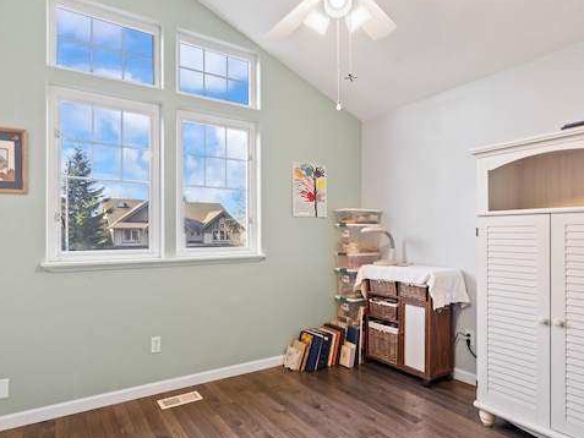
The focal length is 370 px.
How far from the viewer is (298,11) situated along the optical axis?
1.91 metres

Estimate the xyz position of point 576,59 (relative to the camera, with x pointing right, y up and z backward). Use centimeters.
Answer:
(186, 104, -256)

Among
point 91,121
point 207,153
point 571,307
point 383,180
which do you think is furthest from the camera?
point 383,180

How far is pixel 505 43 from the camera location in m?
2.67

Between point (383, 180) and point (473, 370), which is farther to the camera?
point (383, 180)

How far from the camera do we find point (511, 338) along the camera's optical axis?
2300mm

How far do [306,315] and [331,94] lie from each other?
7.20 feet

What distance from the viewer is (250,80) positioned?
3463mm

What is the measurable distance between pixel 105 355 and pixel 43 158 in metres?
1.42

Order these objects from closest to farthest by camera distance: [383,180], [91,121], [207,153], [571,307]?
[571,307], [91,121], [207,153], [383,180]

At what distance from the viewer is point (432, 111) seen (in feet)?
11.1

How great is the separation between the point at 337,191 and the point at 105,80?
2.27 metres

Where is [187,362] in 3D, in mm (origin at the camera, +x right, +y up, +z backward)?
(-842, -1161, -2927)

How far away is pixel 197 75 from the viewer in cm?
317

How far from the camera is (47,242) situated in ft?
7.93

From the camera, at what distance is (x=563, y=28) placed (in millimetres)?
2455

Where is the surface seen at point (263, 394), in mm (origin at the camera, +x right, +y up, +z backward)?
(-219, -1347, -2791)

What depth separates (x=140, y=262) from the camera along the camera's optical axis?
2.71 metres

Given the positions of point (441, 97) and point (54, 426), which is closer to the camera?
point (54, 426)

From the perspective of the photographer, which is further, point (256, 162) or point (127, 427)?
point (256, 162)

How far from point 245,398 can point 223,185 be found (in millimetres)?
1742

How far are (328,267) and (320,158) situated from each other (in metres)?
1.09

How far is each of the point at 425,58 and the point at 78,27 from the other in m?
2.58
